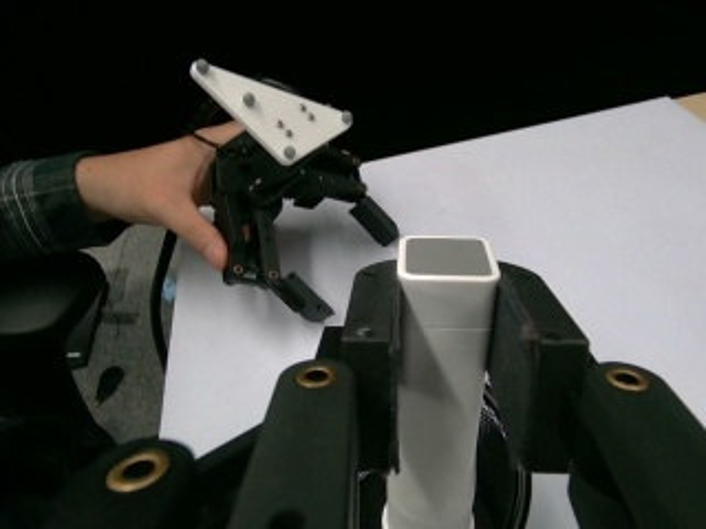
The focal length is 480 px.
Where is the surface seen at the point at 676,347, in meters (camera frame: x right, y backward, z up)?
(0.198, -0.276, -0.051)

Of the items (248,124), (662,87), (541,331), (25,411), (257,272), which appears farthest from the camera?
(662,87)

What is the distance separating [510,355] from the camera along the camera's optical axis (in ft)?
0.264

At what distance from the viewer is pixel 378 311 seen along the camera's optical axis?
3.19 inches

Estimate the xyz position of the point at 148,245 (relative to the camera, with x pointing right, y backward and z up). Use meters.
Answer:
(-0.614, -1.515, 0.057)

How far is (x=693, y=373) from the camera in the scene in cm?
26.2

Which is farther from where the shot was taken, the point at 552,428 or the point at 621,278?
the point at 621,278

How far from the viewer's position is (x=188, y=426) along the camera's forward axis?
295mm

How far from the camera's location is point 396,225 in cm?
37.1

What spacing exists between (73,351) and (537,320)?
53.25 inches

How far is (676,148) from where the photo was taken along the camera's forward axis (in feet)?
1.361

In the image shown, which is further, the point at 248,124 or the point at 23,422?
the point at 23,422

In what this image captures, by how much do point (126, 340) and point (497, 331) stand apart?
130.6 cm

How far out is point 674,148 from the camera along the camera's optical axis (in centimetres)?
41.5

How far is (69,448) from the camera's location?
1.574 feet

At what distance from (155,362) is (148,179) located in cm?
95.5

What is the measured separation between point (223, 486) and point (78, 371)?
1.313 meters

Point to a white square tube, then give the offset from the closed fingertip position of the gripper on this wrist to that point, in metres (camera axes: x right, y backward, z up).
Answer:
(444, 364), offset (0.000, 0.014, -0.014)
